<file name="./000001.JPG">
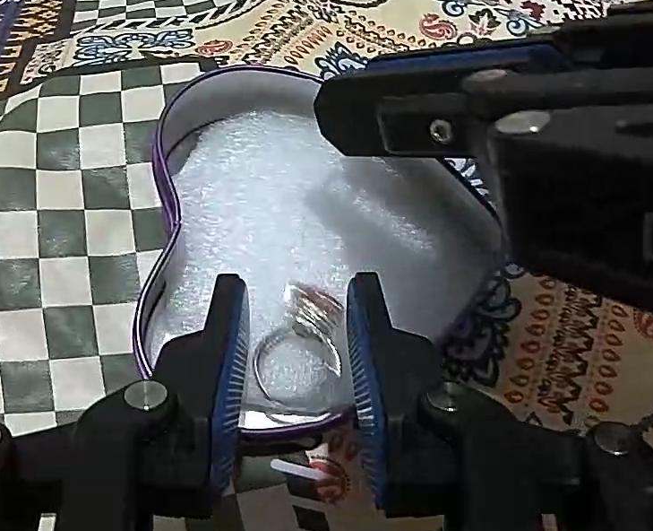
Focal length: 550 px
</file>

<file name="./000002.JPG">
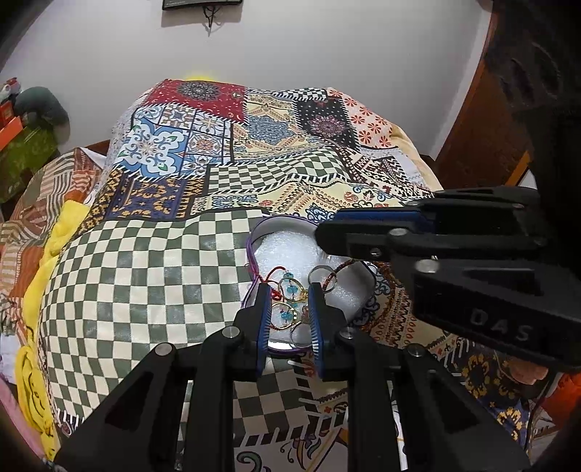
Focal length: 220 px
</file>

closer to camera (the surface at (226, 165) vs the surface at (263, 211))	surface at (263, 211)
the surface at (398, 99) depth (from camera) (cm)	133
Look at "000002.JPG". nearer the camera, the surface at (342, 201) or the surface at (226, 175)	surface at (342, 201)
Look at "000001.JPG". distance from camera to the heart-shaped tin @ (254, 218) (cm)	15
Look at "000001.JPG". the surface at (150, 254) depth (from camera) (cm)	16
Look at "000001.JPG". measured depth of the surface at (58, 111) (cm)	16
